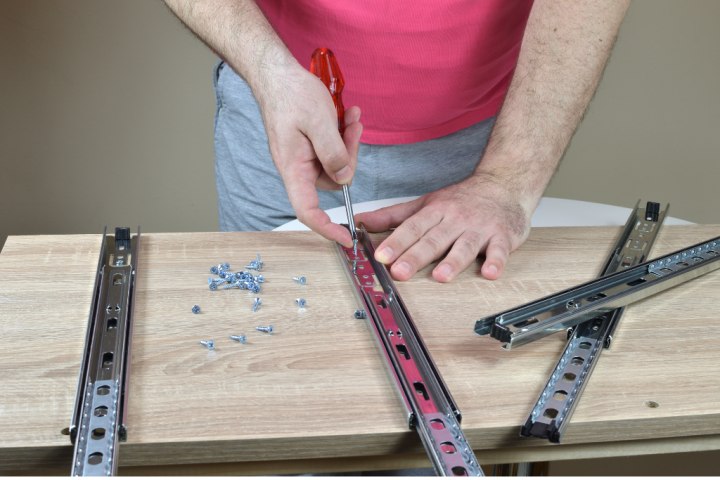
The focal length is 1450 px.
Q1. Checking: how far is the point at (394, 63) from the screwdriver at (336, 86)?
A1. 25 centimetres

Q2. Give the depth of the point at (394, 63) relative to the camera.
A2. 155 centimetres

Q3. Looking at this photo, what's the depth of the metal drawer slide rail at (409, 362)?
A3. 109 centimetres

